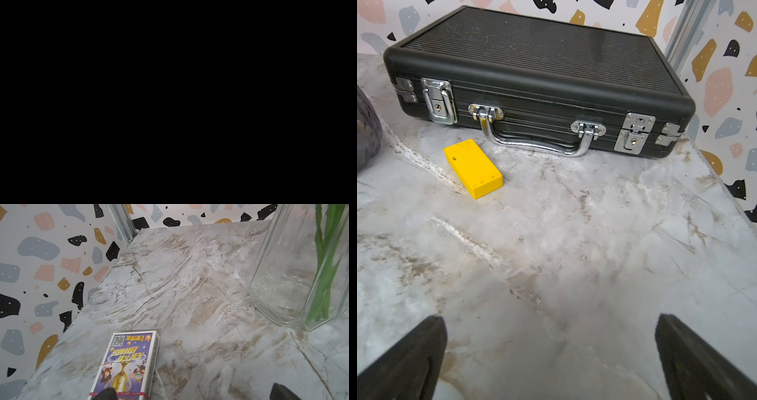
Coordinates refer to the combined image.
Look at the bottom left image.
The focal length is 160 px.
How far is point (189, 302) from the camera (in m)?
0.251
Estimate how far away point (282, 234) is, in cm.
14.7
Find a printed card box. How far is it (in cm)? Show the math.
Position in the image: (126, 372)
Endpoints: (100, 368), (152, 376)
Apparent size = √((152 − 100)² + (376 − 368)²) = 53 px
Real size ≈ 6.1 cm
Depth = focal length × real size / apparent size = 160 × 6.1 / 53 = 18.4 cm
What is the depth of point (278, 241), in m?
0.152
